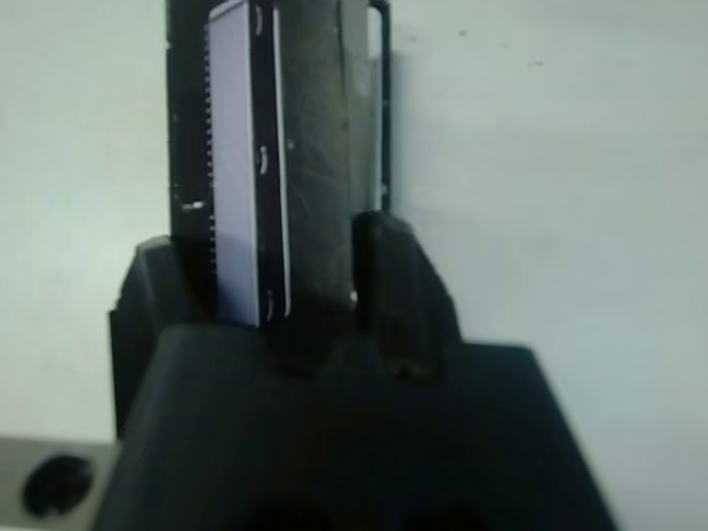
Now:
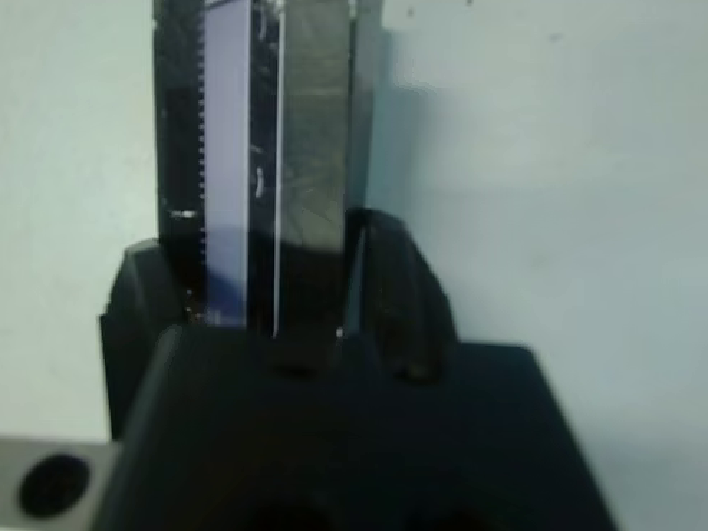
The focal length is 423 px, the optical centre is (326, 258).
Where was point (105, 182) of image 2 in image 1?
[117, 165]
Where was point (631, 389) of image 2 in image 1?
[646, 353]
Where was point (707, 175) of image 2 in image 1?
[683, 172]
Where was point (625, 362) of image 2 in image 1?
[639, 328]
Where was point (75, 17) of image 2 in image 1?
[88, 8]
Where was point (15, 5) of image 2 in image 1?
out of view
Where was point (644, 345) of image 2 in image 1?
[652, 313]
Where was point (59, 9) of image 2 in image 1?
out of view
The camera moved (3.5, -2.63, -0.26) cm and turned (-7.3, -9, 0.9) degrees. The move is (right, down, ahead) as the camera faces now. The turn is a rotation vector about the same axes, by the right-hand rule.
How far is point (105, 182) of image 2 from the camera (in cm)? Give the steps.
In image 1: (117, 165)
Lens distortion: small
Without the rotation = (117, 165) rotated by (7.3, 9, -0.9) degrees = (187, 117)
Disparity in x = 187 - 105 = 82 px
Pixels from centre = 187 - 326 = -139 px
Depth = (focal length · move right - pixels from centre · move ahead) / disparity = (423 · 3.5 - (-139) · (-0.26)) / 82 = (1480.5 - 36.14) / 82 = 1444.36 / 82 = 17.6 cm
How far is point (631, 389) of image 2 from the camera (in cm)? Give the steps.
In image 1: (646, 353)
Lens distortion: small
Without the rotation = (646, 353) rotated by (7.3, 9, -0.9) degrees = (758, 301)
Disparity in x = 758 - 631 = 127 px
Pixels from centre = 758 - 326 = 432 px
Depth = (focal length · move right - pixels from centre · move ahead) / disparity = (423 · 3.5 - 432 · (-0.26)) / 127 = (1480.5 - (-112.32)) / 127 = 1592.82 / 127 = 12.5 cm
